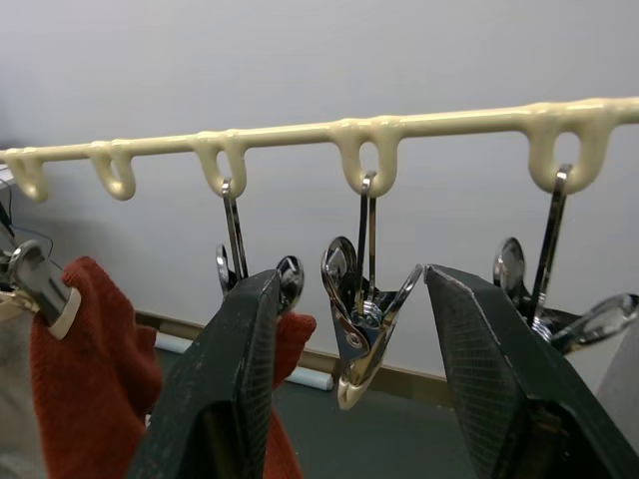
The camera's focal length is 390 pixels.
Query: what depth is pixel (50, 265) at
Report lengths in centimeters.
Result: About 15.1 cm
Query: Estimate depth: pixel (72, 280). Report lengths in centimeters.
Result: About 15.3 cm
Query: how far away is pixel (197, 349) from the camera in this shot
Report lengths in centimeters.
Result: About 6.9 cm
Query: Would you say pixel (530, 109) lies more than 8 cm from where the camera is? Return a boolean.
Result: True
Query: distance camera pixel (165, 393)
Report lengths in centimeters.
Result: About 6.3 cm
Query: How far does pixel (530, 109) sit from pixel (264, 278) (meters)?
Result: About 0.091 m
